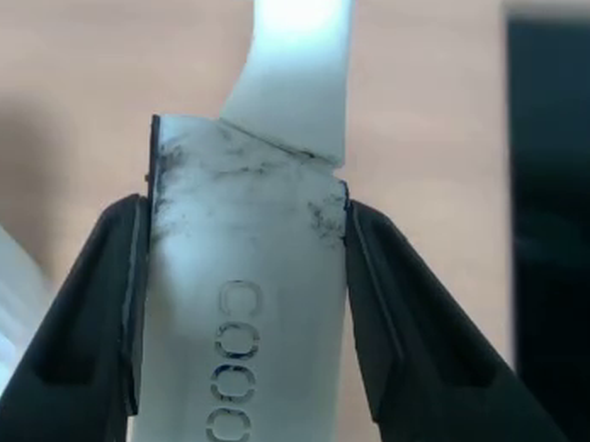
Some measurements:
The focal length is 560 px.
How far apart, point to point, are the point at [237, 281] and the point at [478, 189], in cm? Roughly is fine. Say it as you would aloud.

forty centimetres

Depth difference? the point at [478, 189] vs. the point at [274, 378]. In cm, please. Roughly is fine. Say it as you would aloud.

thirty-seven centimetres

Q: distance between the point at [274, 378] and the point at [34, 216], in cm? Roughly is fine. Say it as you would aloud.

forty centimetres

